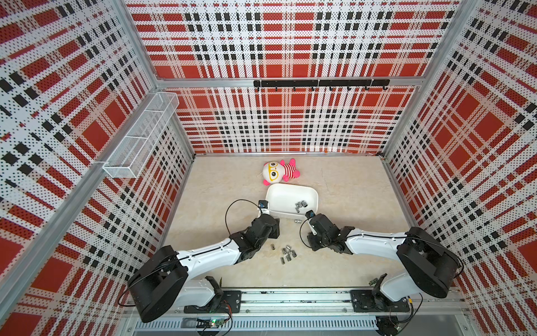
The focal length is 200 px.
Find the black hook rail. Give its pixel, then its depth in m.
(275, 84), 0.898 m
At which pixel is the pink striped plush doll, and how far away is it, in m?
(273, 172), 1.054 m
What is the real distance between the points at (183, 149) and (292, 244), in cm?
82.1
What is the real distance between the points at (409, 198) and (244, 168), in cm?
90.0
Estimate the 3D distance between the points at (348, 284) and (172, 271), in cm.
65.9
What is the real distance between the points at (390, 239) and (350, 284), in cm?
38.8
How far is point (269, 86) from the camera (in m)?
0.956
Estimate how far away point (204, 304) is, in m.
0.624
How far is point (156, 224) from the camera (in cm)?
93.5
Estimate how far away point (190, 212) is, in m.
0.993
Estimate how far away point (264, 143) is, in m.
1.252
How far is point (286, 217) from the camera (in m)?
0.942
